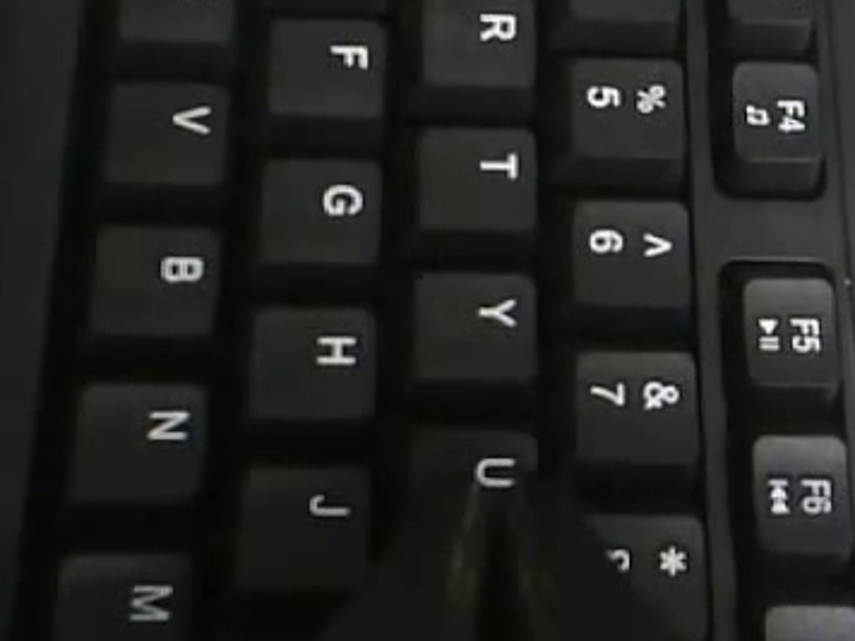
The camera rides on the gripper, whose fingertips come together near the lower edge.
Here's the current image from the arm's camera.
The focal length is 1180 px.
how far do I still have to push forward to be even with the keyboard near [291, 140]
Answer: 4 centimetres
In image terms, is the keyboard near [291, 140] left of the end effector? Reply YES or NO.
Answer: YES
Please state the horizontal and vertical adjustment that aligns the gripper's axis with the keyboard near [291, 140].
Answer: left by 2 centimetres and up by 4 centimetres
